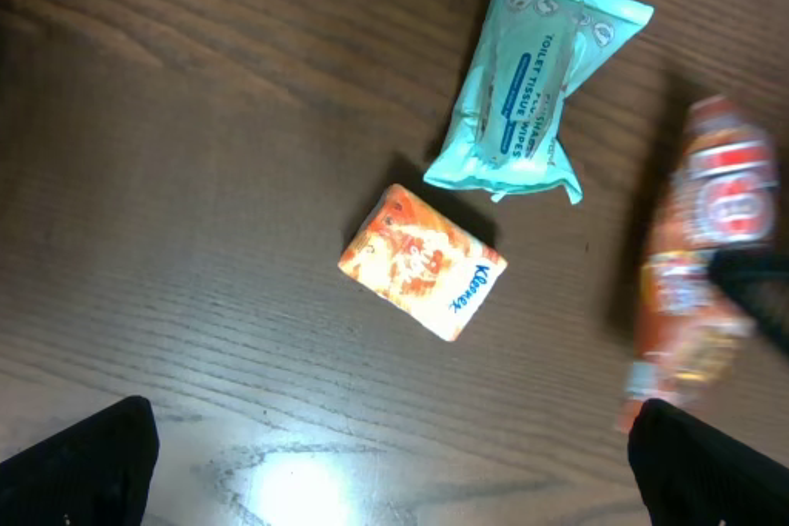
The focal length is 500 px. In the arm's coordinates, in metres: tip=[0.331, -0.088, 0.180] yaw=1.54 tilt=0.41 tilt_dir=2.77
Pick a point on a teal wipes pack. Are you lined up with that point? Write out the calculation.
Teal wipes pack: at (560, 25)
Where the gripper would land: (340, 286)
Error right in the image ≈ 0.104 m
Error up in the image ≈ 0.133 m
Image right, in the arm's axes = (cos(yaw), sin(yaw)) = (cos(1.54), sin(1.54)) = (0.031, 1.000)
Image up, in the arm's axes = (-sin(yaw), cos(yaw)) = (-1.000, 0.031)
Move = error right × image right + error up × image up = 0.104 × (0.031, 1.000) + 0.133 × (-1.000, 0.031) = (-0.130, 0.108) m
Target = tip + move = (0.331, -0.088) + (-0.130, 0.108) = (0.201, 0.020) m
Length of the move = √((-0.130)² + 0.108²) = 0.169 m
Lined up (within 0.02 m)? 0.169 ≥ 0.02, so no
